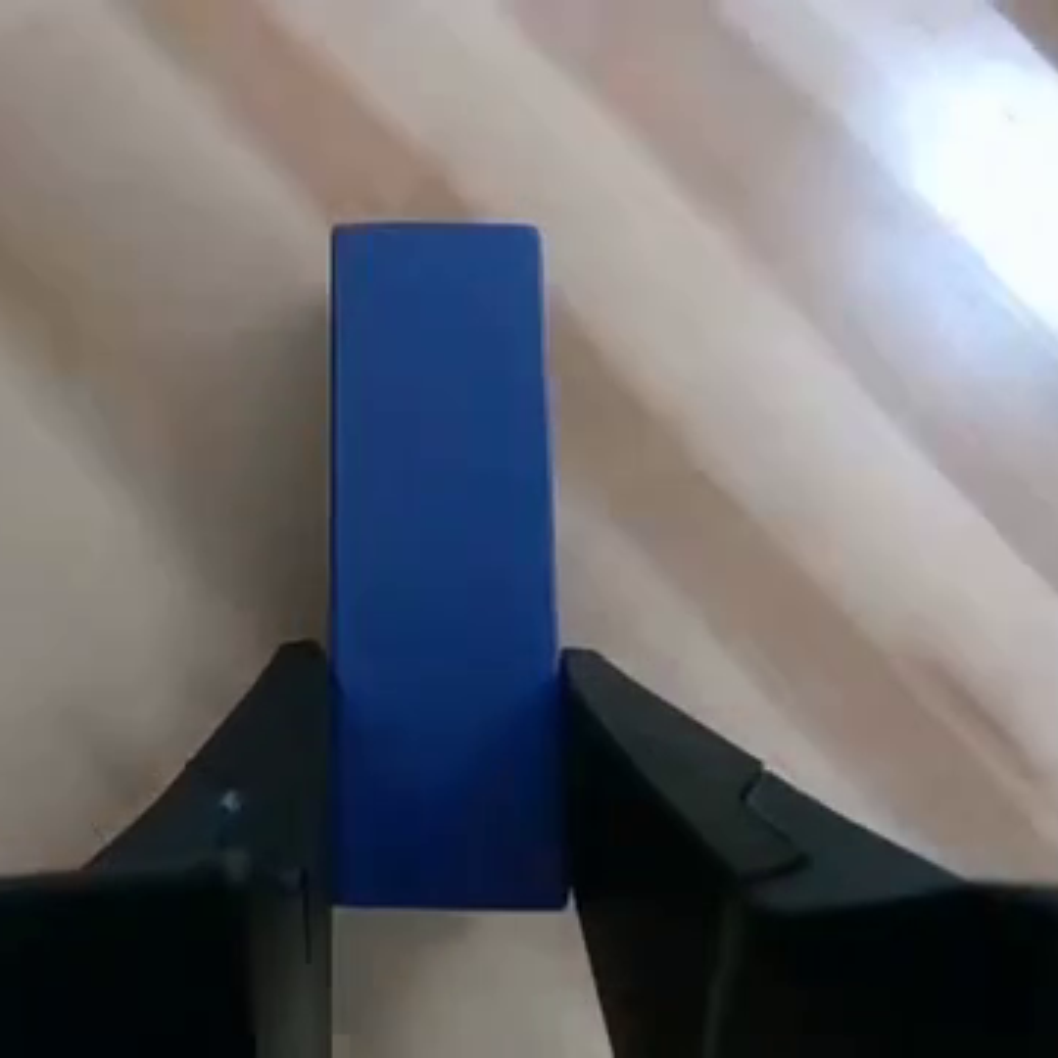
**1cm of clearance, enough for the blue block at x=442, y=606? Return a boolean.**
False

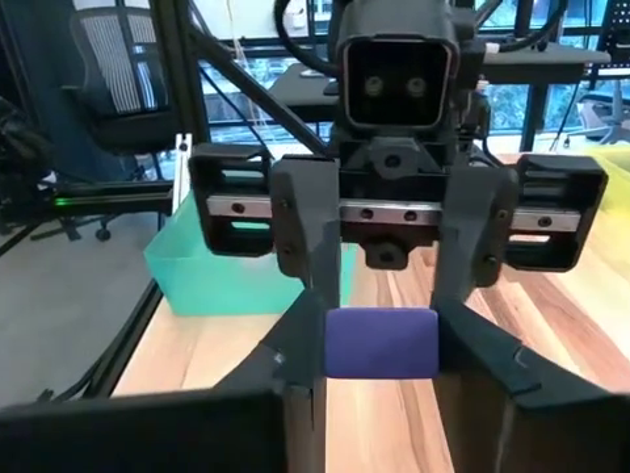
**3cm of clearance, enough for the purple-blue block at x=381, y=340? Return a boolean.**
True

